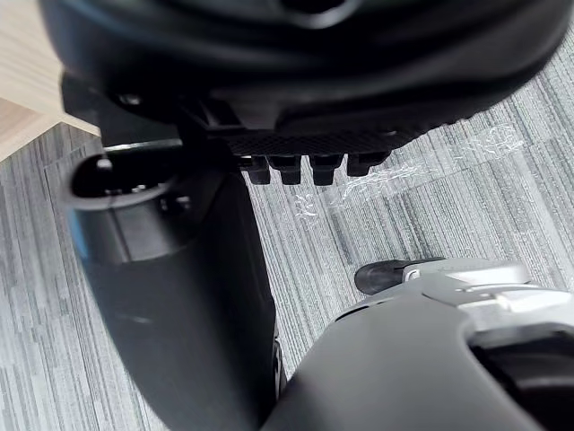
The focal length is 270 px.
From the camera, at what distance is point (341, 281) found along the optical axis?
587mm

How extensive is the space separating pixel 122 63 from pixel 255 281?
54mm

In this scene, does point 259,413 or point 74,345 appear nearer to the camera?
point 259,413

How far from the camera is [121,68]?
0.153 feet

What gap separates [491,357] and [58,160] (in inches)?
44.44

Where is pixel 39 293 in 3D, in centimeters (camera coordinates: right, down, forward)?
(-79.3, 23.1, 83.9)

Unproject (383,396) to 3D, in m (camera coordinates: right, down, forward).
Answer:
(0.022, 0.042, 0.065)

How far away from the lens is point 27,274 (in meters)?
0.859

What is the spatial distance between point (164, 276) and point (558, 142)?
2.289ft

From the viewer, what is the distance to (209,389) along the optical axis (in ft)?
0.203

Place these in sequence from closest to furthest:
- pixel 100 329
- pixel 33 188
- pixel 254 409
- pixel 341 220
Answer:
pixel 254 409 → pixel 341 220 → pixel 100 329 → pixel 33 188

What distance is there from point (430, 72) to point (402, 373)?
6.9cm

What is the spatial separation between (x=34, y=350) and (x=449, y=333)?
3.936 feet

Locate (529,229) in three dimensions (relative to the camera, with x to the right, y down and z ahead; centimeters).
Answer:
(44.0, 1.9, 50.2)

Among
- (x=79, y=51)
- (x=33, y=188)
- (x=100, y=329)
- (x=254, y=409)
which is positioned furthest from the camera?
(x=33, y=188)

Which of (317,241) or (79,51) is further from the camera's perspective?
(317,241)

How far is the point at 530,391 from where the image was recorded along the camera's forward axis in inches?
2.55

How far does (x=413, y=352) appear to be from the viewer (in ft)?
0.246

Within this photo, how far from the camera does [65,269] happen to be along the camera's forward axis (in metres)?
0.811

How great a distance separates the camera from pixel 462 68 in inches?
1.98

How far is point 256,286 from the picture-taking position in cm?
7.3

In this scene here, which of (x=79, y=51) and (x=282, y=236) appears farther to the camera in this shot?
(x=282, y=236)
